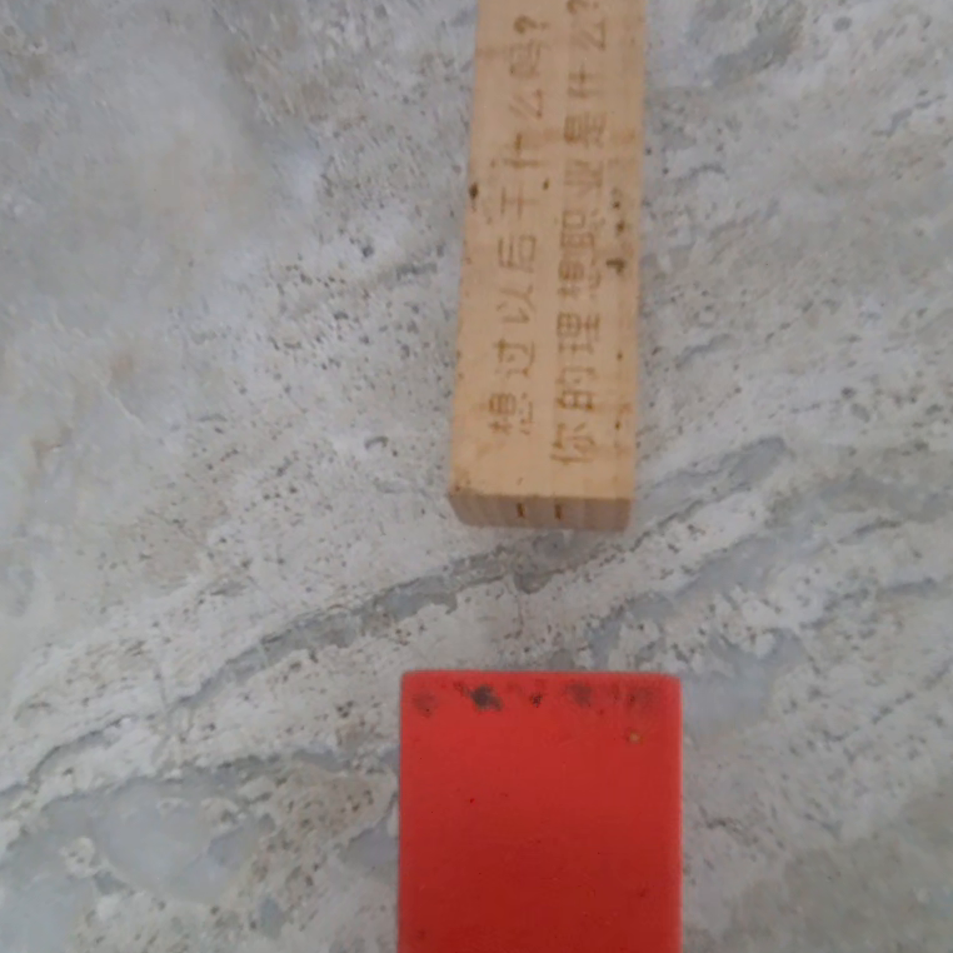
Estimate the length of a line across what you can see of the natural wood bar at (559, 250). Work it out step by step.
Real span ≈ 2.5 cm
Edge pixels: (464, 248), (640, 252)
Apparent span = √((640 - 464)² + (252 - 248)²) = 176 px
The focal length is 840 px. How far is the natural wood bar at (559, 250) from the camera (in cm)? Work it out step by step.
Distance = focal length · real span / apparent span = 840 · 2.5 / 176 = 11.9 cm
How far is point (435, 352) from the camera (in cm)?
13.1
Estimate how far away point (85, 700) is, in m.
0.122
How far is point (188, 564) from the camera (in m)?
0.126
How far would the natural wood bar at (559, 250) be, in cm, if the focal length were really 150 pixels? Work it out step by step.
Distance = focal length · real span / apparent span = 150 · 2.5 / 176 = 2.1 cm
